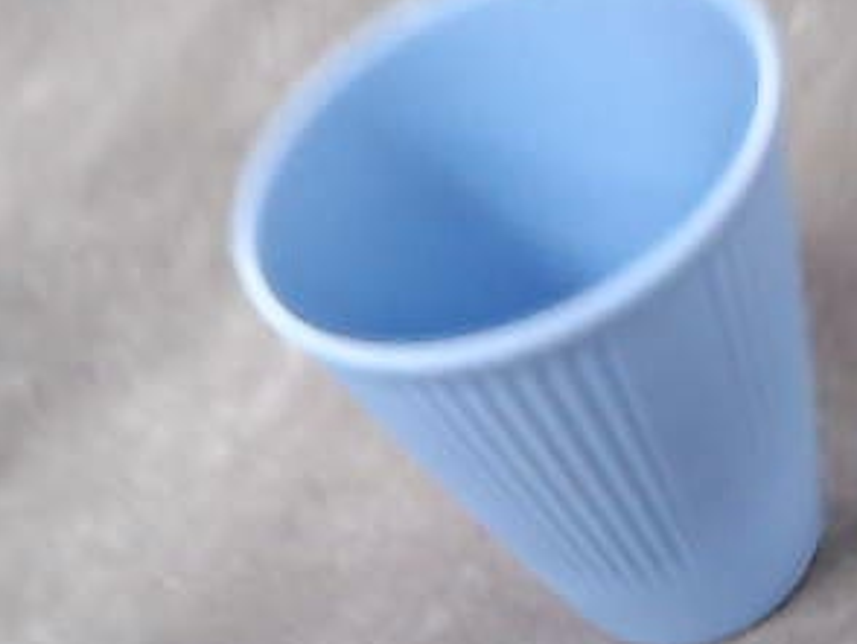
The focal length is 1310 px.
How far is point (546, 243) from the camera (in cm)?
24.9
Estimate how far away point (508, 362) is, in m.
0.168
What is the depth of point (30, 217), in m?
0.427
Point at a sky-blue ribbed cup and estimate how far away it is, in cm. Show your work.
Location: (511, 217)
Edges: (370, 25), (815, 444)
Apparent span = √((815 − 370)² + (444 − 25)²) = 611 px
Actual span ≈ 10.2 cm
Depth = focal length × actual span / apparent span = 1310 × 10.2 / 611 = 21.9 cm
